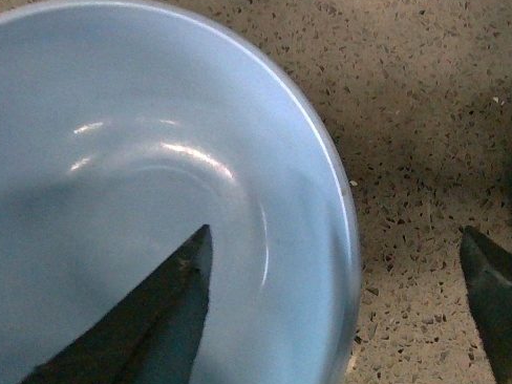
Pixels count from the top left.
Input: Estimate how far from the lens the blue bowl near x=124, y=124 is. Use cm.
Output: 14
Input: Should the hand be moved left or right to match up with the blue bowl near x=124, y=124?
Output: left
